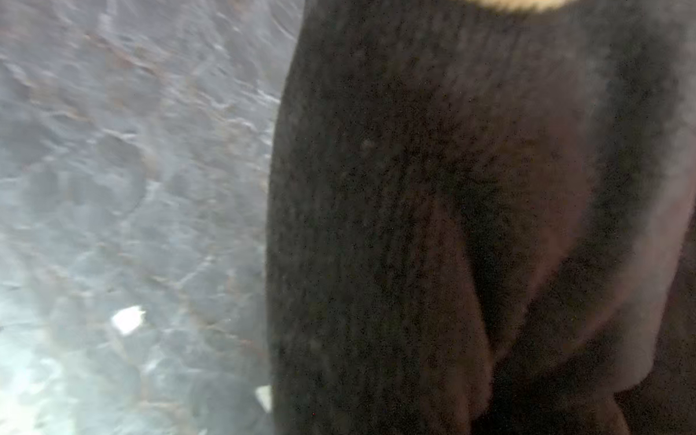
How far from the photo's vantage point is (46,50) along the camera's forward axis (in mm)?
123

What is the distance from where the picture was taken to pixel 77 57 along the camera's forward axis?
0.125 meters

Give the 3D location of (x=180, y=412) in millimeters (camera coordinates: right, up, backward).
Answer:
(-49, -54, -130)

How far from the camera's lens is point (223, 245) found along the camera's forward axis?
0.439ft

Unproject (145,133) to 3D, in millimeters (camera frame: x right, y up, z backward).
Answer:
(-62, 25, -129)

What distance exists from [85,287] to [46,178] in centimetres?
3.1

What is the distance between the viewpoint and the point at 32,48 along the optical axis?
122 millimetres

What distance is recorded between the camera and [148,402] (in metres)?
0.127

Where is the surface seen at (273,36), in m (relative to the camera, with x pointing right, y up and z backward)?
(-0.026, 0.061, -0.139)

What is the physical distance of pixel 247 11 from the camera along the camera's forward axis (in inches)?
5.41

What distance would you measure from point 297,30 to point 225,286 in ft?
0.285

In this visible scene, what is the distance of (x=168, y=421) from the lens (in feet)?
0.422

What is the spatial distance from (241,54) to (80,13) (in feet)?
0.152

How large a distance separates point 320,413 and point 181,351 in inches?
2.99

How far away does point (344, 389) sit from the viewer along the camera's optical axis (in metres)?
0.067

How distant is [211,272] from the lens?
0.435 ft

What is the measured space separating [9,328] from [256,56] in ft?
0.332
